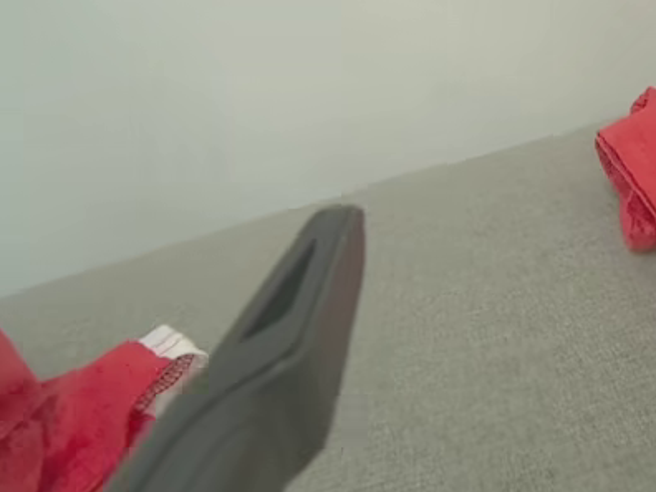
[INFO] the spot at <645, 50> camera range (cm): 58
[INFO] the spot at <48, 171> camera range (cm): 67
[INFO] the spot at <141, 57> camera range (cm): 63
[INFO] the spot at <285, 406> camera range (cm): 9
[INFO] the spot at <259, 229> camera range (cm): 49
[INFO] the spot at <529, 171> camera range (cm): 43
